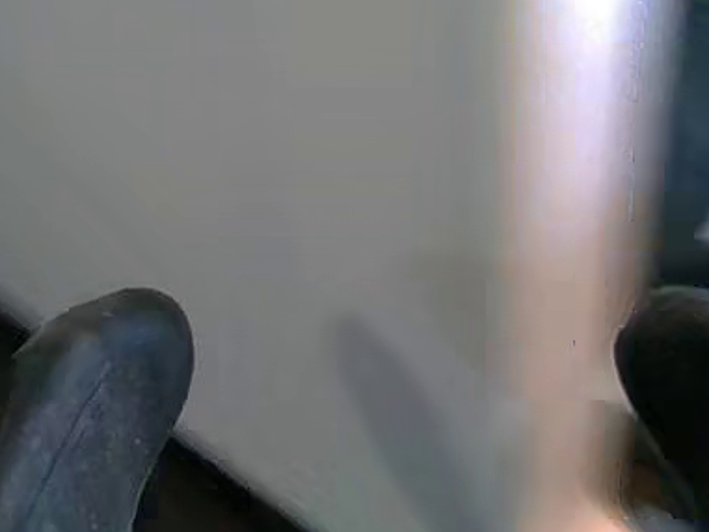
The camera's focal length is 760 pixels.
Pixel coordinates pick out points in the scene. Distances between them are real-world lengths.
**Question:** How far is the point at (652,397) from the point at (73,484)?
**Answer:** approx. 6.9 centimeters

**Question:** Which is closer to where the photo was taken from, the point at (620,363) or the point at (77,501)?
**Answer:** the point at (77,501)

**Question:** What's the z-distance of the point at (133,367) from the camera?
**Answer:** approx. 8.2 centimeters

**Question:** Could you estimate how much farther the point at (652,397) is from the camera than the point at (47,492)?
**Answer:** approx. 3.3 centimeters

**Question:** Let me know the depth of the point at (80,492).
**Answer:** approx. 6.9 centimeters

**Question:** The point at (73,484) closer than 10 centimeters to the lens?
**Answer:** yes

